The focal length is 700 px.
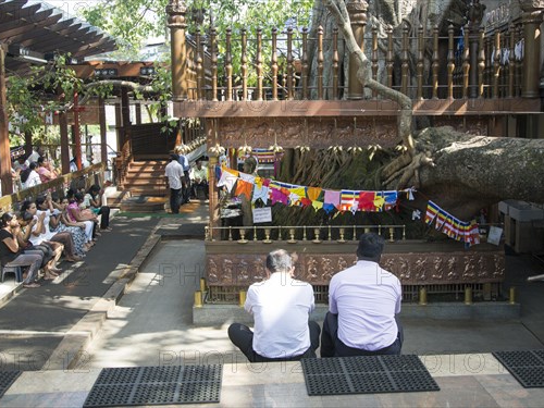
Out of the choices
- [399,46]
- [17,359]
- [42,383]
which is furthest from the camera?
[399,46]

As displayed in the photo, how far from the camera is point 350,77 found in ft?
32.4

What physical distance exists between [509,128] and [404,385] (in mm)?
11968

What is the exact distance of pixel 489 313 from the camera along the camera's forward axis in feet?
32.9

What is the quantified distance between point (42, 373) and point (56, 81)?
14018 mm

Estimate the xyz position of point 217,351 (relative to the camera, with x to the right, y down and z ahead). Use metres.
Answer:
(-0.70, 1.88, 8.87)

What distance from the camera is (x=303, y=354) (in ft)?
18.3

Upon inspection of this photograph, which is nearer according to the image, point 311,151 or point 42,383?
point 42,383

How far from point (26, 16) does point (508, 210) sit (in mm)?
10694

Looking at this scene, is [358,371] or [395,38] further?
[395,38]

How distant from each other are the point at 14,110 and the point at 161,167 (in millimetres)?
5680

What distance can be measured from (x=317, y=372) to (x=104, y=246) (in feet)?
33.1

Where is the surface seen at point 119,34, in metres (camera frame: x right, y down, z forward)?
(-5.07, -5.63, 23.06)

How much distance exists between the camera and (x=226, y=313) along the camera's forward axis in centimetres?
1004

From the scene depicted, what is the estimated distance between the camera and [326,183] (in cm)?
1165

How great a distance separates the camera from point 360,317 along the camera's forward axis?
5.41 metres

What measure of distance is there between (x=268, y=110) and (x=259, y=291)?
4849 mm

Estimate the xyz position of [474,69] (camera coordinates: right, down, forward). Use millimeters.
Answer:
(3086, -2052, 10631)

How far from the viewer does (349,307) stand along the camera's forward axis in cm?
541

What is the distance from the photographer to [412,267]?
10.2 m

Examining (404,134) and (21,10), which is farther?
(21,10)

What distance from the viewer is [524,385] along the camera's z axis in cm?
507

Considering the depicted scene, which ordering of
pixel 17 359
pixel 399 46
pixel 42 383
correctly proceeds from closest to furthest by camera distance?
1. pixel 42 383
2. pixel 17 359
3. pixel 399 46
